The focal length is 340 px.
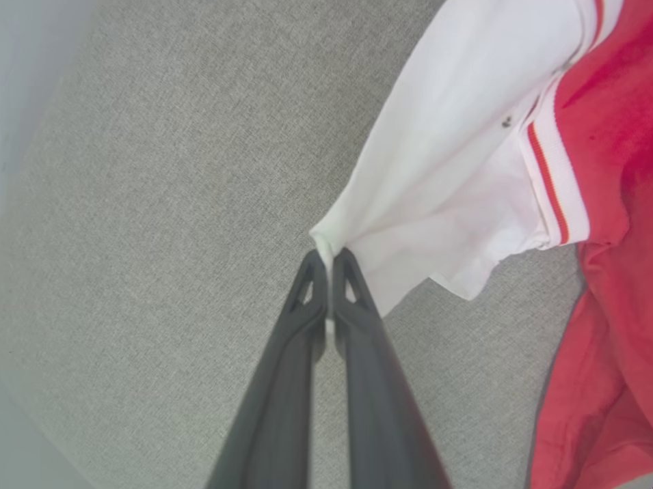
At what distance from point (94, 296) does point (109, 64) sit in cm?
17.1

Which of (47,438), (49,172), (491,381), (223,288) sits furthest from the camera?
(47,438)

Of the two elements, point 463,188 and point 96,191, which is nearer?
point 463,188

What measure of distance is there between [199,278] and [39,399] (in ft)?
0.785

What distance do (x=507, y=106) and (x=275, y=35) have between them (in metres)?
0.136

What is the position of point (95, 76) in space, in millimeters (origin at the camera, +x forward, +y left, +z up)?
(239, 165, 120)

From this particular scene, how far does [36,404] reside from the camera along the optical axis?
1.064 ft

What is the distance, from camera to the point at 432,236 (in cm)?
14.3

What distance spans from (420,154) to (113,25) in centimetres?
24.7

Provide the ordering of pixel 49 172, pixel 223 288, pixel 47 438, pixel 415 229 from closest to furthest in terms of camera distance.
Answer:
pixel 415 229, pixel 223 288, pixel 49 172, pixel 47 438

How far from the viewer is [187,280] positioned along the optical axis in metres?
0.232

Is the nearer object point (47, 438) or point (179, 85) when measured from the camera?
point (179, 85)

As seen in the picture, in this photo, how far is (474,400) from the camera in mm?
195

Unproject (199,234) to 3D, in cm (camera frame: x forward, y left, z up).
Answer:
(22.3, 8.2, 0.7)

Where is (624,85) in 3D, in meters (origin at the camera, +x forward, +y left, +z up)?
(0.131, -0.129, 0.069)

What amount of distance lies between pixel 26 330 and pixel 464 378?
367 millimetres

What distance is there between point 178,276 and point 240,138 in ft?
0.340

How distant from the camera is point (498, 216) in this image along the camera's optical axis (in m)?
0.151

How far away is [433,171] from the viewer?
0.395ft

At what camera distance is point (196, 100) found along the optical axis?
20.9 centimetres

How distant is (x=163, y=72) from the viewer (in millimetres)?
215

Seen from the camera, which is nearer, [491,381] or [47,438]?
[491,381]

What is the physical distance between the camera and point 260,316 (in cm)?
21.9
